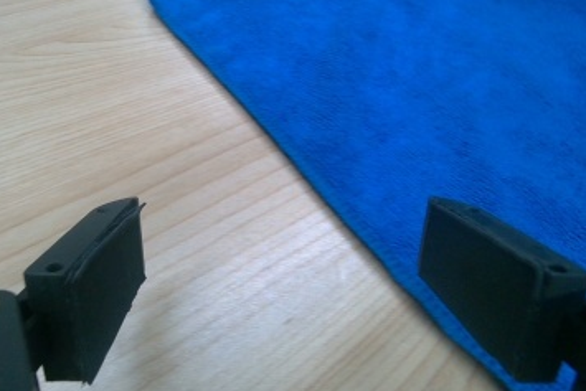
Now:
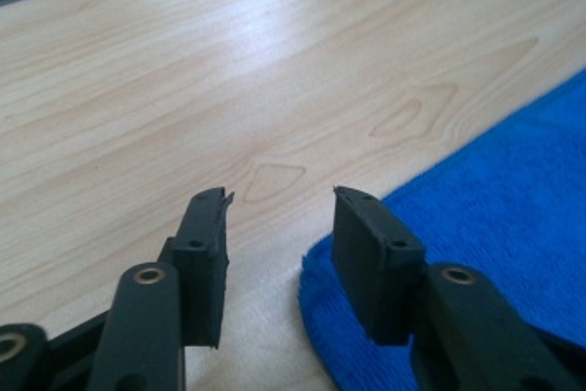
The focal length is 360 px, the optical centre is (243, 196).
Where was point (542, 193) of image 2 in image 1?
out of view
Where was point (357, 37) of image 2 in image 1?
out of view
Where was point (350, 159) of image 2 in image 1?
out of view
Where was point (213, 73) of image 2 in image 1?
out of view
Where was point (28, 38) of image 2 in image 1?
out of view
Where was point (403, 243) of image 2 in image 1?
on the gripper
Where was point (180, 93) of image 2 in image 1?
out of view
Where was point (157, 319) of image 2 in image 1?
on the gripper
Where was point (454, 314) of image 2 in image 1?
on the gripper
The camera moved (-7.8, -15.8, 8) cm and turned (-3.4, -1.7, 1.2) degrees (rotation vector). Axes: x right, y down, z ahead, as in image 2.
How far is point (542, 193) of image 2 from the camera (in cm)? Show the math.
Match in image 1: out of view, so can't triangulate
Depth by eye ~ 15.2 cm
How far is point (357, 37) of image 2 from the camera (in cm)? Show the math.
Match in image 1: out of view, so can't triangulate
Depth by eye ~ 20.3 cm
